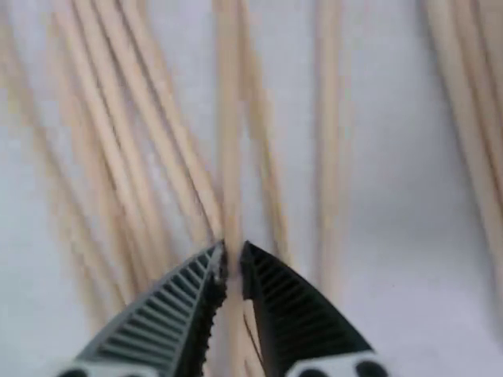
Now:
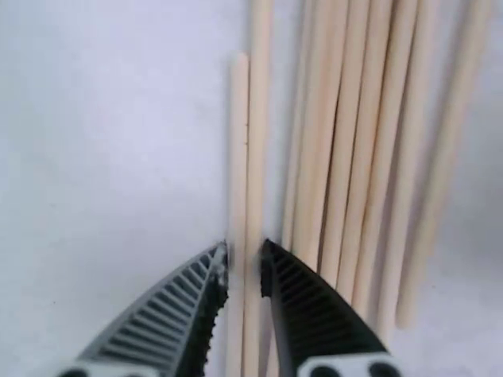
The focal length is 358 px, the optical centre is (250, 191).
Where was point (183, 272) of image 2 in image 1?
on the gripper
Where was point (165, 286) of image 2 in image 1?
on the gripper
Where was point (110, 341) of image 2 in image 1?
on the gripper
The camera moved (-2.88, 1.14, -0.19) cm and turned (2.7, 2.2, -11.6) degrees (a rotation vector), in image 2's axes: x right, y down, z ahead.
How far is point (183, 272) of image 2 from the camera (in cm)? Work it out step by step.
In image 1: it moves with the camera, so can't triangulate
Depth by eye: about 10.8 cm
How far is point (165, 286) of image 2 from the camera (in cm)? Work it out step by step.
In image 1: it moves with the camera, so can't triangulate
Depth by eye: about 10.2 cm
